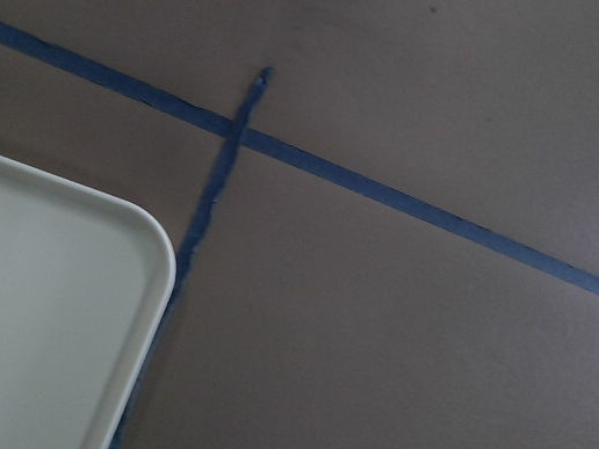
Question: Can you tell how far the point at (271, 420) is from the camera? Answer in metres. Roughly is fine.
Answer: 0.28

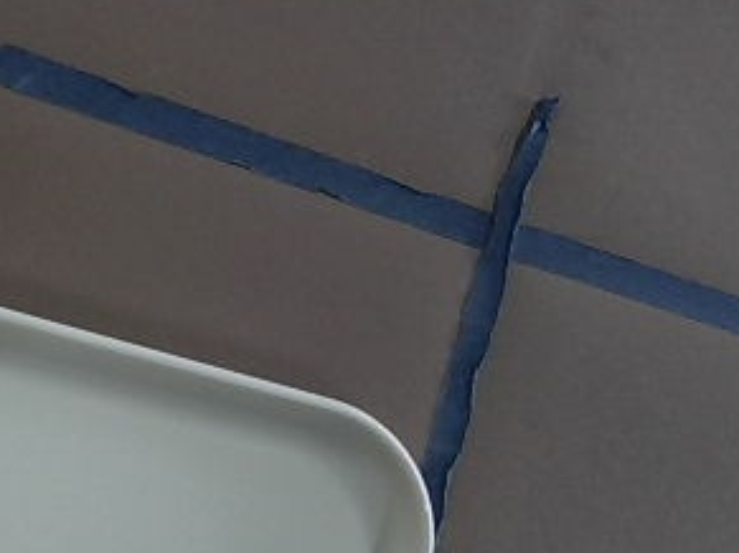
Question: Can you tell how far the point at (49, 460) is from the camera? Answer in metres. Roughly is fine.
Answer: 0.27

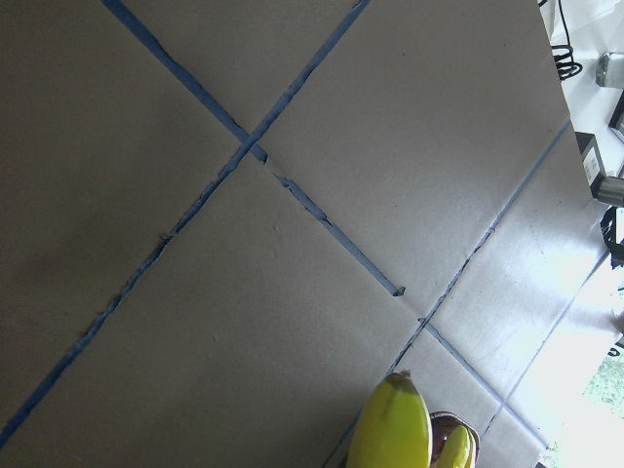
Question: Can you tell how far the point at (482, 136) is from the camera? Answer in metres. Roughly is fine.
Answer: 0.60

